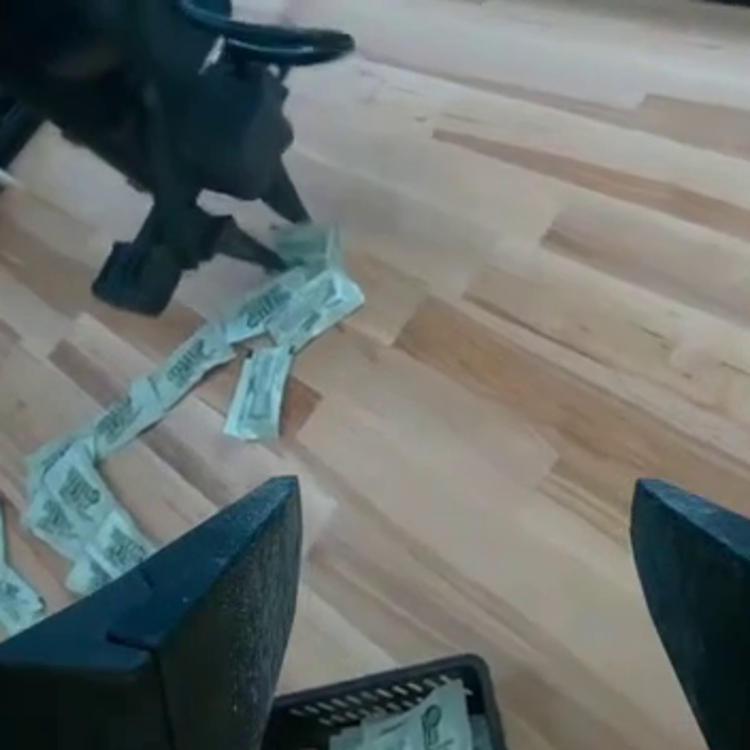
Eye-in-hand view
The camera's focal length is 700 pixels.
Tell me if the black gridded tray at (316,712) is further right than the fingers.
A. Yes
B. No

B.

wrist camera vertical offset from the gripper axis to the black gridded tray
A. down by 181 mm
B. up by 181 mm

A.

How far is the black gridded tray beyond where the jaws currently end, along the gripper axis?
A. 61 mm
B. 28 mm
C. 288 mm
D. 133 mm

D.

